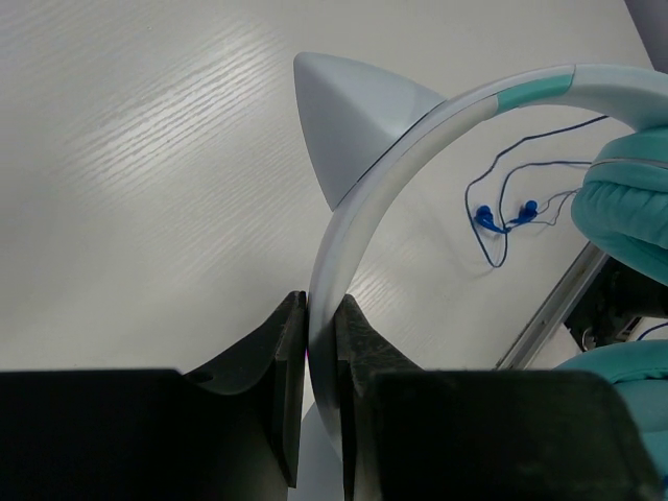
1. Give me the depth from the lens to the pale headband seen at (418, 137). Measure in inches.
4.5 inches
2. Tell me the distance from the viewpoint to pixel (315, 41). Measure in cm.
33.9 centimetres
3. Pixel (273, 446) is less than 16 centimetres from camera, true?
yes
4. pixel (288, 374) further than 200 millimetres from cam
no
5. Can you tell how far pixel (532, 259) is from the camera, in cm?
44.8 centimetres
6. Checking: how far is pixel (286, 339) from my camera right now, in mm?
99 millimetres
